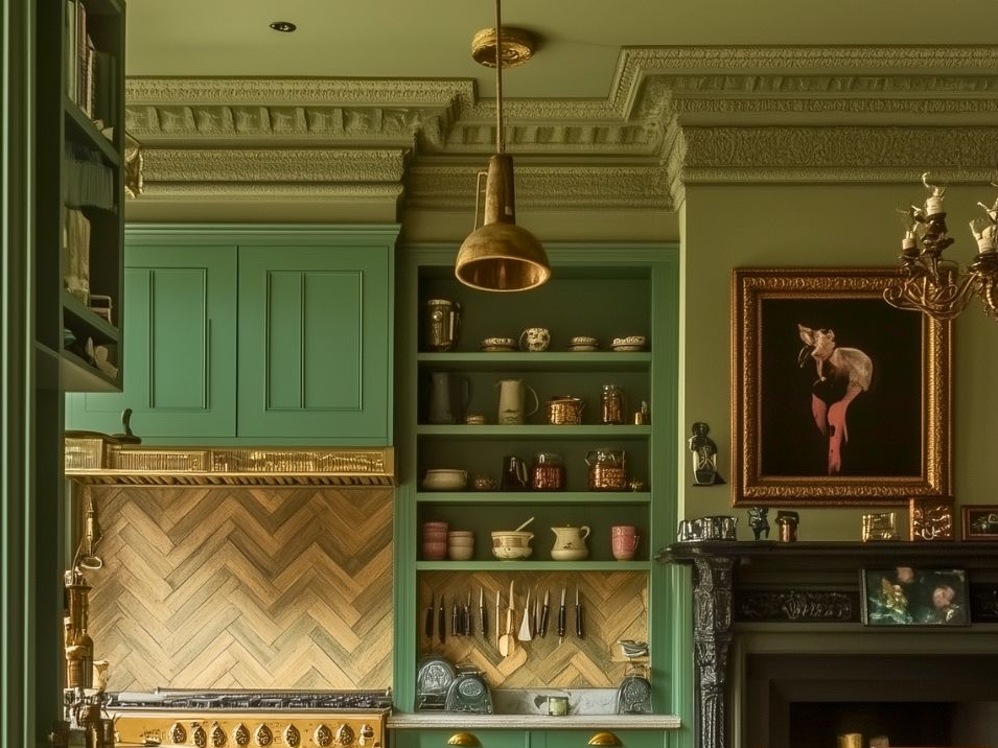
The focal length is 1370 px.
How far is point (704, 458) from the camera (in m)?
5.320
